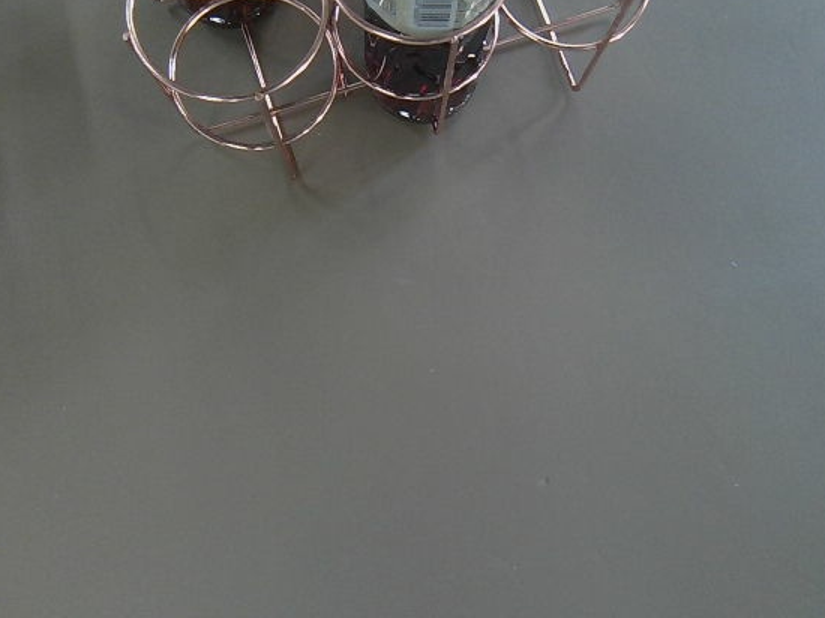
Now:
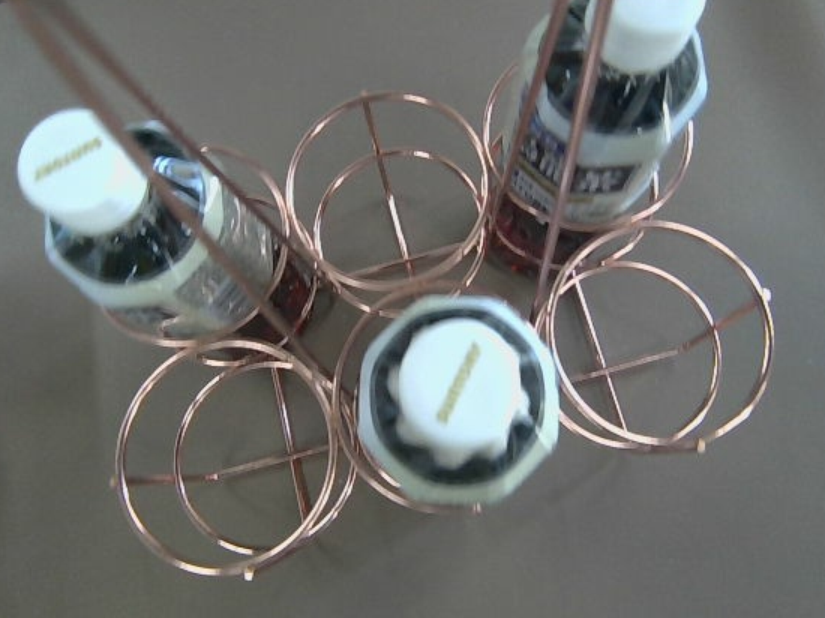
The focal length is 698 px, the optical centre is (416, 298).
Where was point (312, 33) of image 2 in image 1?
out of view
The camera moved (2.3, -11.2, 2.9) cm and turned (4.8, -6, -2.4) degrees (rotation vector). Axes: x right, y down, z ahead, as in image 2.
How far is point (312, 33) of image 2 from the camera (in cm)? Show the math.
Same point in image 1: out of view, so can't triangulate
Depth by eye ≈ 46.6 cm
